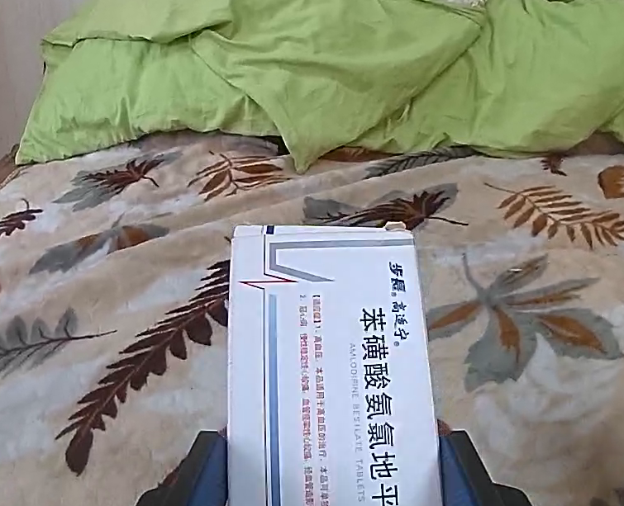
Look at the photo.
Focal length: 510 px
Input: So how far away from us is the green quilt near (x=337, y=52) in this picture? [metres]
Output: 0.598 metres
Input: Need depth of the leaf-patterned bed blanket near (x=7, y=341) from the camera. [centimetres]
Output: 31.3 centimetres
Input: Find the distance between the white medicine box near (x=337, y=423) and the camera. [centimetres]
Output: 11.2 centimetres
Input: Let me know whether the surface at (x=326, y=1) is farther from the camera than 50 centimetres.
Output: Yes
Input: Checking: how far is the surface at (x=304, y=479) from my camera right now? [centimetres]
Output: 10.6 centimetres
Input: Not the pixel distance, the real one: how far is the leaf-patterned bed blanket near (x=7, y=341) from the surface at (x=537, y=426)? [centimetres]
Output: 34.5 centimetres
